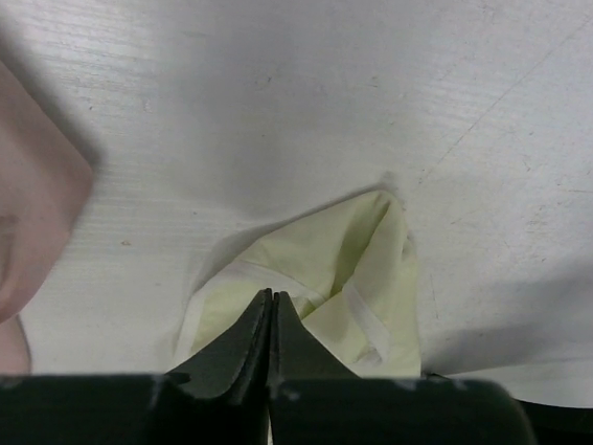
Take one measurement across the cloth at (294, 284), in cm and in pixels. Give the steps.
Physical span ~ 10.2 cm
Opposite edges: (206, 284), (415, 284)
Span in the image = 415 - 206 = 209 px
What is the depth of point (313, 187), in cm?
16.3
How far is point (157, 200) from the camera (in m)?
0.155
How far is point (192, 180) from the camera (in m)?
0.151
